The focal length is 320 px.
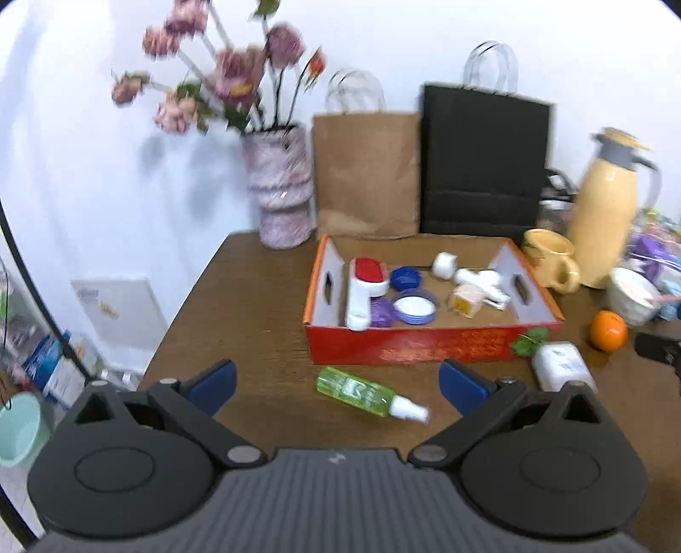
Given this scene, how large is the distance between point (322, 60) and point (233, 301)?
1.320ft

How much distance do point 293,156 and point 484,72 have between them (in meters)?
0.440

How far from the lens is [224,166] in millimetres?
668

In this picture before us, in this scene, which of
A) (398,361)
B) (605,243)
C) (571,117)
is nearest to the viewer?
(398,361)

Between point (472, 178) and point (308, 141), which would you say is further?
point (308, 141)

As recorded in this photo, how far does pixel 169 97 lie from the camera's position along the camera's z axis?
38.6cm

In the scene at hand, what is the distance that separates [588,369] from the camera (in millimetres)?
348

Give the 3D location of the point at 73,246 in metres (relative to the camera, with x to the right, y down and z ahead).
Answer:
(-0.917, -0.129, 0.809)

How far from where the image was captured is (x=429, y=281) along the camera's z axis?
53.8 centimetres

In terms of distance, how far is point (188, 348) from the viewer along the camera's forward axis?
0.427 m

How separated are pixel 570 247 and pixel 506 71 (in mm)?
390

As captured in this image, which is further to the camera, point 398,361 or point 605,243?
point 605,243

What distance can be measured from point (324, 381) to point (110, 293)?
38.22 inches

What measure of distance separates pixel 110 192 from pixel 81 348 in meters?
0.818

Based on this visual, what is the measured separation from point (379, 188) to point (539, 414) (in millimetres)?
573

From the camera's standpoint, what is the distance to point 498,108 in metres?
0.460

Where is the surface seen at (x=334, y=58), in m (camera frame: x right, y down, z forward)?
(-0.008, -0.449, 0.518)

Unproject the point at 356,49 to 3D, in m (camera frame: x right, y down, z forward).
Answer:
(0.036, -0.463, 0.504)

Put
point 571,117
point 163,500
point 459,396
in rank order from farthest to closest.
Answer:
point 571,117 > point 459,396 > point 163,500

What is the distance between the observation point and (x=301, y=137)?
0.545 m

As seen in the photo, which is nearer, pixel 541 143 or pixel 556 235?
pixel 541 143

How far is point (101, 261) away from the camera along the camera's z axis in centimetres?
84.2

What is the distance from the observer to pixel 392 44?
1.612ft
